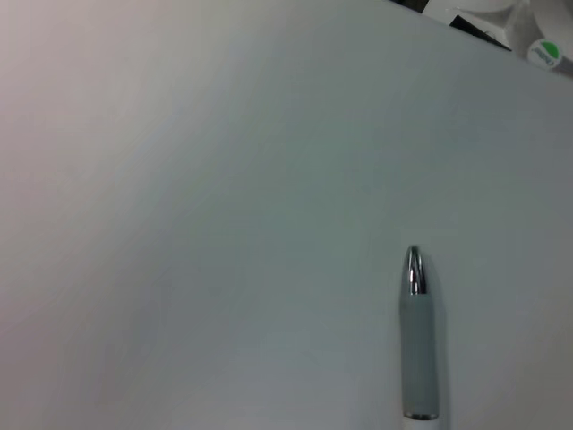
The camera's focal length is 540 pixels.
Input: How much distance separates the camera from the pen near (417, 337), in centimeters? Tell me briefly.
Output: From where the picture was taken, the pen near (417, 337) is about 18.8 centimeters away.
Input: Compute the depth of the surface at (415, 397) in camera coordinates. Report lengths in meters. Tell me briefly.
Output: Seen from the camera, the surface at (415, 397) lies at a depth of 0.186 meters.
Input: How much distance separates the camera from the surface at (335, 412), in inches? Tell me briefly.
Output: From the viewpoint of this photo, the surface at (335, 412) is 7.6 inches away.
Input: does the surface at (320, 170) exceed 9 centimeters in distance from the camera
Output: yes
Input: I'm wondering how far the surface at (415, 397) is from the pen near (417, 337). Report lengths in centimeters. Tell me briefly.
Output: As the crow flies, the pen near (417, 337) to the surface at (415, 397) is 2.0 centimeters.
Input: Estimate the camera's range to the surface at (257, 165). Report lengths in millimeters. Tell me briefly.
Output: From where the picture was taken, the surface at (257, 165) is about 209 millimeters away.
